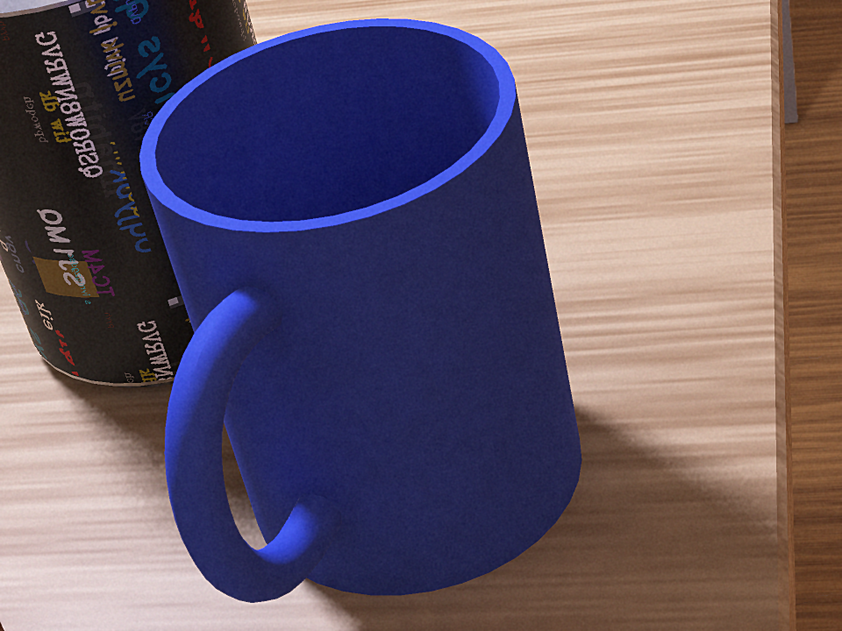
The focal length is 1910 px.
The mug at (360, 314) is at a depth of 0.345 m.
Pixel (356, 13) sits 0.588 m from the camera.
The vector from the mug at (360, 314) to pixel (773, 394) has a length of 0.115 m.
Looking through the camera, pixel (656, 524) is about 0.392 m away.
